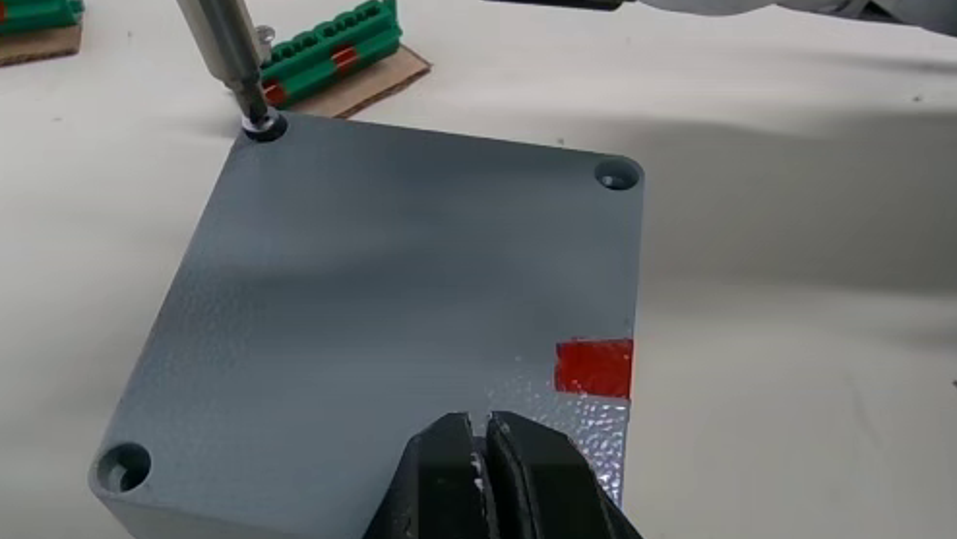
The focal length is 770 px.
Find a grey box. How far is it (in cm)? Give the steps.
Location: (382, 280)
Edges: (146, 344), (626, 407)
Size in pixels = sqrt((626 - 146)^2 + (407 - 344)^2) = 484 px
Physical size: about 6.9 cm
Distance from the camera = focal length * physical size / size in pixels = 770 * 6.9 / 484 = 11.0 cm
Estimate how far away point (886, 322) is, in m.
0.178
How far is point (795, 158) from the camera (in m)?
0.204
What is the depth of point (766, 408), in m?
0.166
